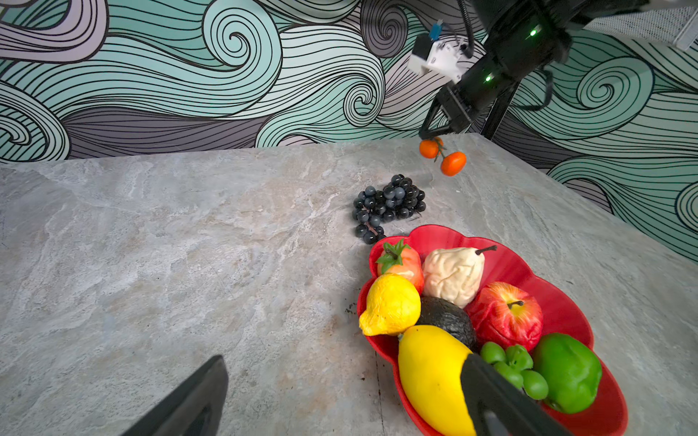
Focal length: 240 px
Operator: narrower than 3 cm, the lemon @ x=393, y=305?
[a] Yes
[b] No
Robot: b
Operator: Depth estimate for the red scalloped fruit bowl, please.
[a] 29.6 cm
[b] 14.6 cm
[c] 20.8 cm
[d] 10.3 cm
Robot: c
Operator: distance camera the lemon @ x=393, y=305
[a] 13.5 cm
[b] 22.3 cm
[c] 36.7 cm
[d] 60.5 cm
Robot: b
